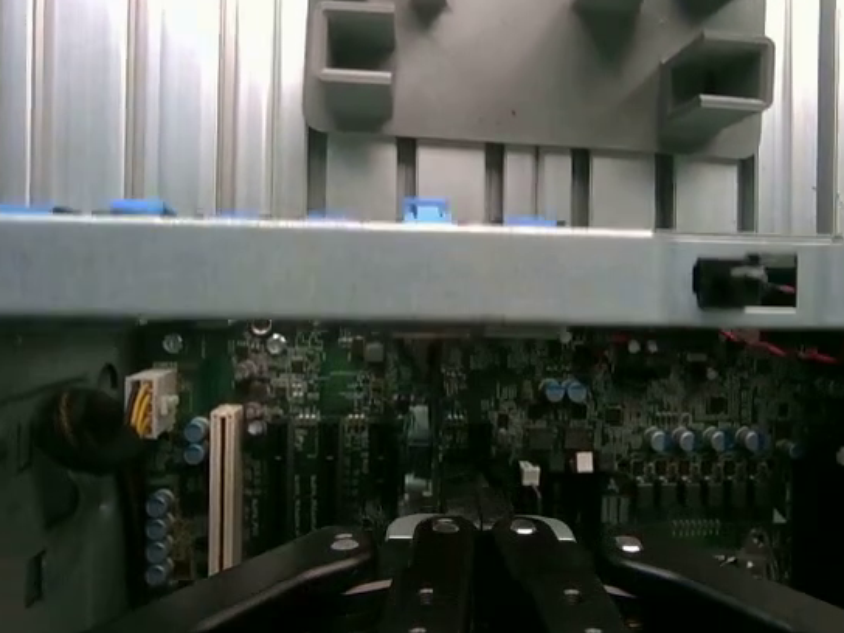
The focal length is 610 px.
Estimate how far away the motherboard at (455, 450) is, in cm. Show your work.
Physical span ≈ 27.9 cm
Opposite edges: (146, 459), (805, 441)
Span in pixels = √((805 − 146)² + (459 − 441)²) = 659 px
Depth = focal length × physical span / span in pixels = 610 × 27.9 / 659 = 25.8 cm
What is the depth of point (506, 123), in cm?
27.5
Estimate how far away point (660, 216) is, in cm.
28.3
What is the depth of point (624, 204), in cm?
28.2
